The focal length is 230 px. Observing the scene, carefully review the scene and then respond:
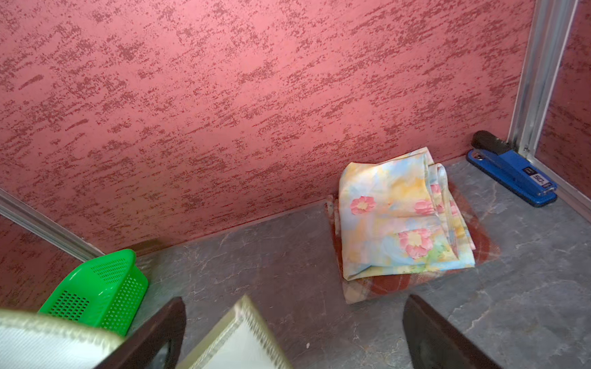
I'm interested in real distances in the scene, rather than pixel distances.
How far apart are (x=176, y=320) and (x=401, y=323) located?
367 millimetres

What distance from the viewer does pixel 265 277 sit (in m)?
0.500

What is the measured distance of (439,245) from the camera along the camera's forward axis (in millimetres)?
318

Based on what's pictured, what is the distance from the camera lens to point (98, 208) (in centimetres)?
62.2

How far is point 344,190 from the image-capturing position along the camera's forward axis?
18.64 inches

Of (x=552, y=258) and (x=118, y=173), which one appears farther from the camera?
(x=118, y=173)

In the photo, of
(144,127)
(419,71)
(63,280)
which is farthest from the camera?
(63,280)

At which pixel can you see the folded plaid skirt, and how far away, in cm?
(375, 290), 37.3 cm

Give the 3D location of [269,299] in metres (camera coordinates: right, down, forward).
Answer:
(-0.053, 0.215, 0.463)

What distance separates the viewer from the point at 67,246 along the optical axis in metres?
0.682

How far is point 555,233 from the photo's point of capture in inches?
13.92

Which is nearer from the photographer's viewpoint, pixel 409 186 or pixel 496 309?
pixel 496 309

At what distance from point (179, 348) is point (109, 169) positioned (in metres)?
0.598

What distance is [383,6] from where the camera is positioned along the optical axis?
347 millimetres

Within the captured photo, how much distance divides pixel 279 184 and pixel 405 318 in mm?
487

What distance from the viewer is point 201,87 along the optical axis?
0.414m

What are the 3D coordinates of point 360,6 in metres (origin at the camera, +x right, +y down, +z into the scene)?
(0.099, -0.255, 0.345)

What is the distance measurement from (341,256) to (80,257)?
81.6cm
